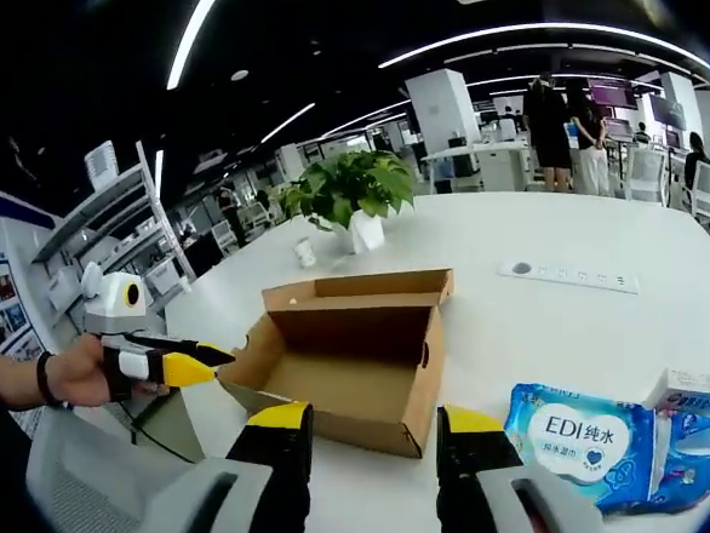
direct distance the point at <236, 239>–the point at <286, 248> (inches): 163.0
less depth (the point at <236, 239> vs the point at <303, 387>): point at <303, 387>
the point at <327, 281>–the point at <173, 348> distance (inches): 13.9
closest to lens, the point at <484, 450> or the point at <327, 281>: point at <484, 450>
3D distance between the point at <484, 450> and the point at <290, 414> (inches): 2.8
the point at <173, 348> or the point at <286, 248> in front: point at <173, 348>
